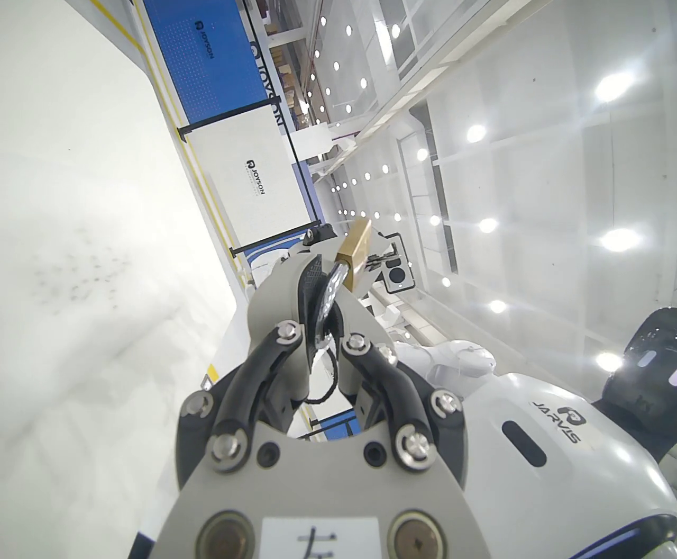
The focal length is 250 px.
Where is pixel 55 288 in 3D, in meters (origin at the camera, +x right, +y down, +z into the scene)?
(-0.236, 0.008, 0.202)

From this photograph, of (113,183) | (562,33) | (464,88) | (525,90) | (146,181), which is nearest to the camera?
(113,183)

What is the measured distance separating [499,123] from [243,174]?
4033 mm

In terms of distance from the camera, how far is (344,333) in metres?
0.10

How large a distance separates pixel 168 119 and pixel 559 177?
5095mm

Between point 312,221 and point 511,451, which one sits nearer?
point 511,451

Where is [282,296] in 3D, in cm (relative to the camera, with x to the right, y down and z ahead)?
(-2.0, 0.7, 10.6)

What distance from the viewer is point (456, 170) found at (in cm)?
477.1

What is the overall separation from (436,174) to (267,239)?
406.6 cm

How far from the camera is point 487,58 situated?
3.59 m

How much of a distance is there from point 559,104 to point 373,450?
4970 mm

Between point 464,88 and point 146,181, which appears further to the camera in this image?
point 464,88

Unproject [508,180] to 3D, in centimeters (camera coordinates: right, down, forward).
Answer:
(299.3, -164.7, 406.6)

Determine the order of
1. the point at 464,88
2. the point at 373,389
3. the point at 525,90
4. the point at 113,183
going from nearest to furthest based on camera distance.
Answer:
the point at 373,389
the point at 113,183
the point at 525,90
the point at 464,88

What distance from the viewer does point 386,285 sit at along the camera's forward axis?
29.4 centimetres

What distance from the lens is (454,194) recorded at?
16.480 ft

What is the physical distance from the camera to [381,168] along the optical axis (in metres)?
6.47

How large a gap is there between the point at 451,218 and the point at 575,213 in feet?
6.95

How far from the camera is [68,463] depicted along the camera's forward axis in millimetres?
169

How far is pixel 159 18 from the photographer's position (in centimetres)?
223.5

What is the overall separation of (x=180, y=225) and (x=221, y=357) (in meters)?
1.75

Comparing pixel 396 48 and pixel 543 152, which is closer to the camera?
pixel 543 152

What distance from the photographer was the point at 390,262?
29.1cm
